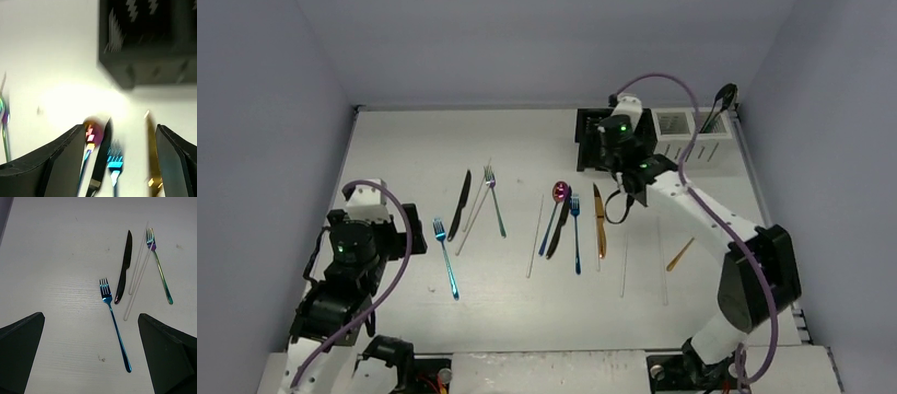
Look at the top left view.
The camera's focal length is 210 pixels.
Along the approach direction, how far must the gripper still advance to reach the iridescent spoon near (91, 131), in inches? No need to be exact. ~4 inches
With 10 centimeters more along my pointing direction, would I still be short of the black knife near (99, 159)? no
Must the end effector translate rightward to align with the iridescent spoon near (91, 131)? no
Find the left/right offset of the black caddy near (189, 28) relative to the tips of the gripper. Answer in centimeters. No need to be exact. right by 7 centimeters
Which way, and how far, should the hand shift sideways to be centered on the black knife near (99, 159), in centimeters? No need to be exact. left by 3 centimeters
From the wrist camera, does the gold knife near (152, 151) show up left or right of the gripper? right
